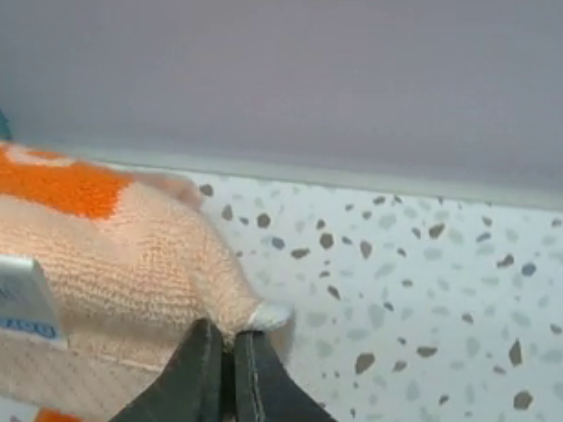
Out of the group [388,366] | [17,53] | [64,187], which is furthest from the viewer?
[17,53]

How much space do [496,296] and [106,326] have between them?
60.3cm

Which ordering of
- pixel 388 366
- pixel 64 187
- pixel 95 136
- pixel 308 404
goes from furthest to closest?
1. pixel 95 136
2. pixel 388 366
3. pixel 64 187
4. pixel 308 404

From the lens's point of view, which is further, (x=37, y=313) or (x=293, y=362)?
(x=293, y=362)

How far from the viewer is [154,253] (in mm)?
146

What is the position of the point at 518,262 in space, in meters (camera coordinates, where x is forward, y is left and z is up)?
(0.718, -0.231, -0.051)

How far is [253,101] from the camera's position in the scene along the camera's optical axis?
0.76 meters

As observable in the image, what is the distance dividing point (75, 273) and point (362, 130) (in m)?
0.64

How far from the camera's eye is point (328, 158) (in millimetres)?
804

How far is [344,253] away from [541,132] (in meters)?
0.22

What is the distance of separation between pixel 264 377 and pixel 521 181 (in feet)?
2.35

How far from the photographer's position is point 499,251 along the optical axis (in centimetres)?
72.7

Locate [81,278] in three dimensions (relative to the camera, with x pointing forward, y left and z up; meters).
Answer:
(0.143, 0.041, -0.014)

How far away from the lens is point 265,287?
72.2 cm

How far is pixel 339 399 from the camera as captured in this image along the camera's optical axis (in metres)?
0.65

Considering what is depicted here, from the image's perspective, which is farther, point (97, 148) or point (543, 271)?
point (97, 148)

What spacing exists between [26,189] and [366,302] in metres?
0.57

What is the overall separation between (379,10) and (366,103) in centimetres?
11.3

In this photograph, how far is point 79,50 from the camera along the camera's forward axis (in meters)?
0.74

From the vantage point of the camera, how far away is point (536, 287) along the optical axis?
0.70 meters

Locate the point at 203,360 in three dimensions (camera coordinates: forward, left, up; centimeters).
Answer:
(11.4, 1.3, -2.4)

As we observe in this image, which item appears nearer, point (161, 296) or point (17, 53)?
point (161, 296)

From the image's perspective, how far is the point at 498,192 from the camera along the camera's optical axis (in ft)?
2.53
